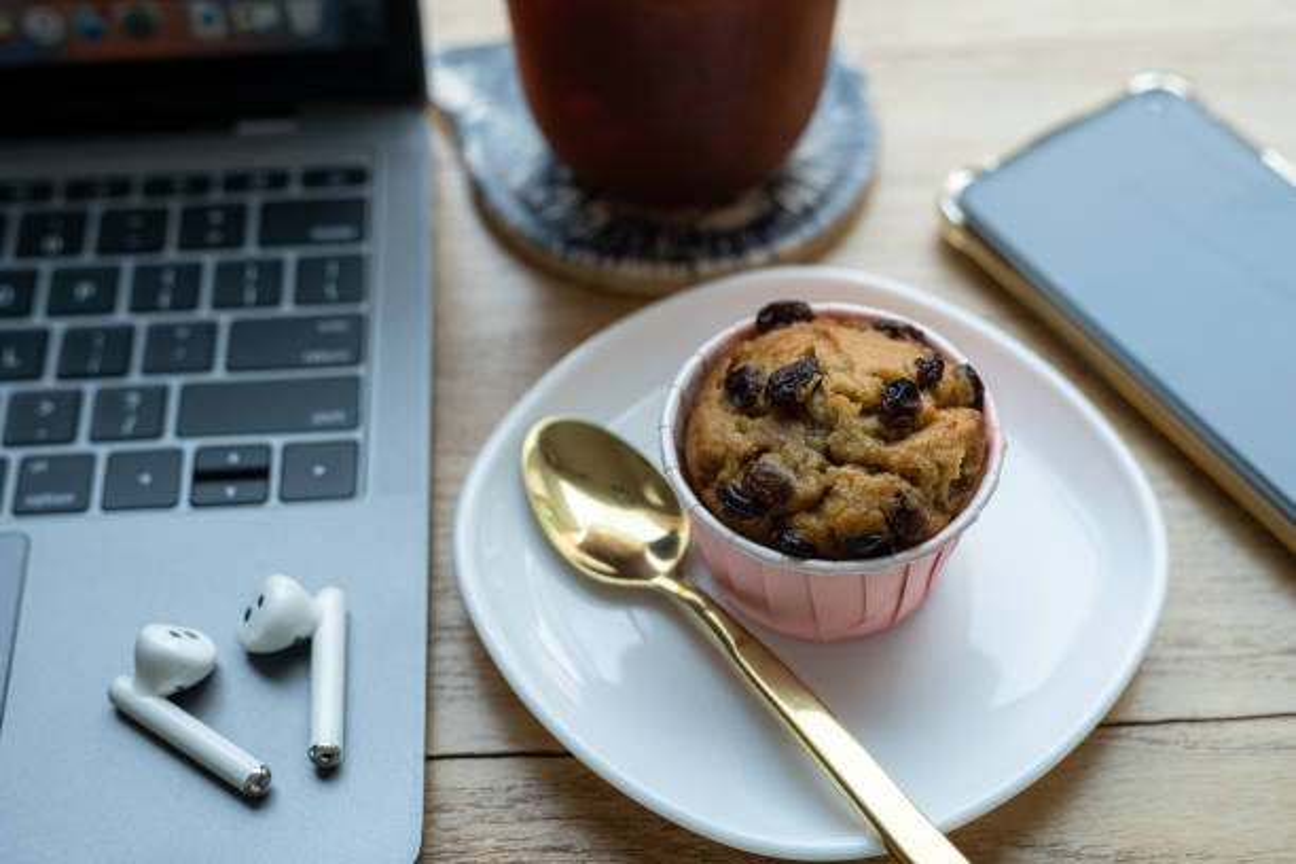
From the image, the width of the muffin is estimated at 59 millimeters.
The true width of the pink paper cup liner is 65 millimeters.
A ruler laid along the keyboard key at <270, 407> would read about 39 millimeters.
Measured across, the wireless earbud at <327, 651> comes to 19 millimeters.
